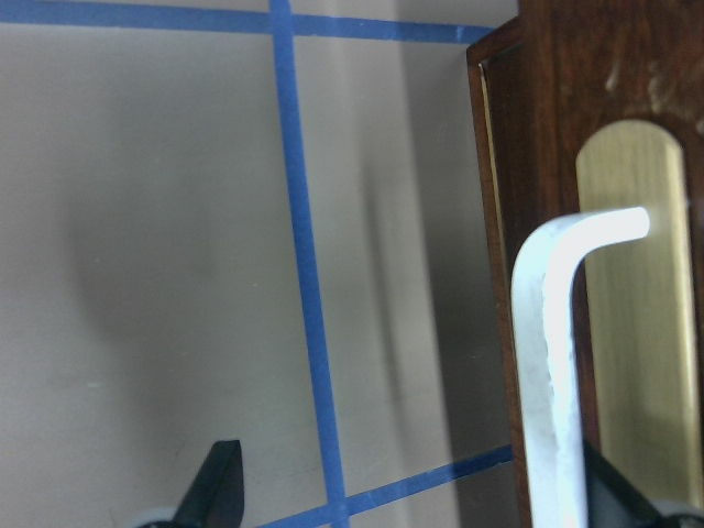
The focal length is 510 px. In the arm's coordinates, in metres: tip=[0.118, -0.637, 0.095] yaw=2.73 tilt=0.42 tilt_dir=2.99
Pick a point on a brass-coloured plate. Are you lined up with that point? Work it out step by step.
Brass-coloured plate: at (629, 164)
Spot straight below the gripper: (303, 382)
Offset right in the image ≈ 0.056 m
Offset up in the image ≈ 0.084 m
Image right, in the arm's axes = (cos(yaw), sin(yaw)) = (cos(2.73), sin(2.73)) = (-0.916, 0.400)
Image up, in the arm's axes = (-sin(yaw), cos(yaw)) = (-0.400, -0.916)
Move = offset right * image right + offset up * image up = 0.056 * (-0.916, 0.400) + 0.084 * (-0.400, -0.916) = (-0.085, -0.055) m
Goal = tip + move = (0.118, -0.637) + (-0.085, -0.055) = (0.033, -0.692) m
Distance to move = sqrt((-0.085)^2 + (-0.055)^2) = 0.101 m
Lined up (within 0.02 m)? 0.101 >= 0.02, so no
